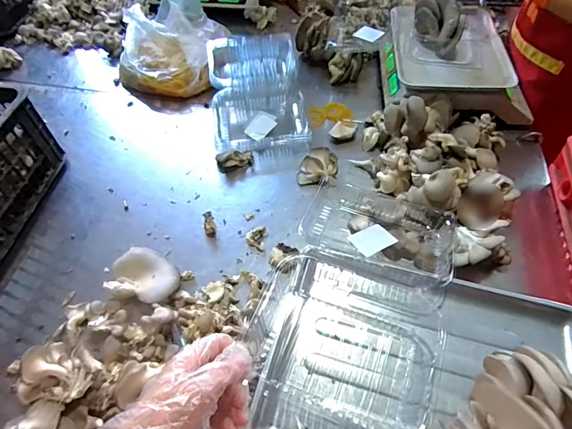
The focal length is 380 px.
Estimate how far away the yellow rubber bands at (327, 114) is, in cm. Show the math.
Endpoints: (308, 118), (350, 109)
Physical size ~ 9.4 cm
Apparent size = sqrt((350 - 308)**2 + (118 - 109)**2) = 43 px
Distance = focal length * physical size / apparent size = 380 * 9.4 / 43 = 83.1 cm
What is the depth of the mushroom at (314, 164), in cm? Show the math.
Endpoints: (299, 167), (338, 167)
Physical size ~ 7.5 cm
Apparent size = 338 - 299 = 39 px
Distance = focal length * physical size / apparent size = 380 * 7.5 / 39 = 73.1 cm
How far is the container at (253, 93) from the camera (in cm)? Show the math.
Endpoints: (268, 34), (268, 158)
Physical size ~ 26.9 cm
Apparent size = 158 - 34 = 124 px
Distance = focal length * physical size / apparent size = 380 * 26.9 / 124 = 82.4 cm
